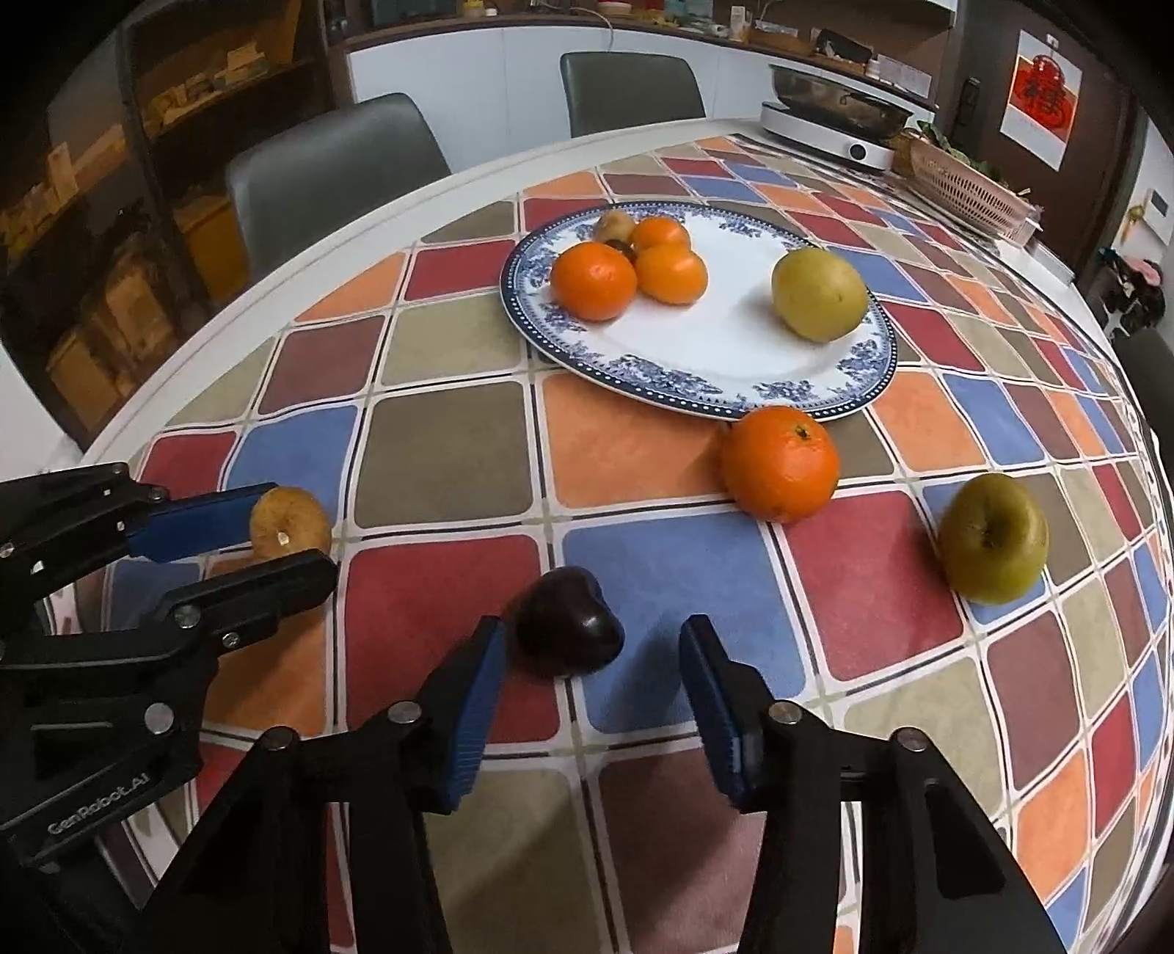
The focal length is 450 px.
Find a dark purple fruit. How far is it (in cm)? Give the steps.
Position in the image: (564, 624)
Opposite edges: (539, 579), (590, 671)
Span in pixels = √((590 − 539)² + (671 − 579)²) = 105 px
Real span ≈ 2.7 cm
Distance from the camera = focal length × real span / span in pixels = 450 × 2.7 / 105 = 11.6 cm
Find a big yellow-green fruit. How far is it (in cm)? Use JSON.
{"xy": [817, 289], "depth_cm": 17.2}
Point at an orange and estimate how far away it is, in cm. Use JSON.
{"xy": [780, 461], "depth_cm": 12.9}
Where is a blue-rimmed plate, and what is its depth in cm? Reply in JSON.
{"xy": [719, 356], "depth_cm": 19.2}
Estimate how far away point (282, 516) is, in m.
0.105
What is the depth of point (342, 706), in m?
0.116
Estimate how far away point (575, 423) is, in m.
0.174
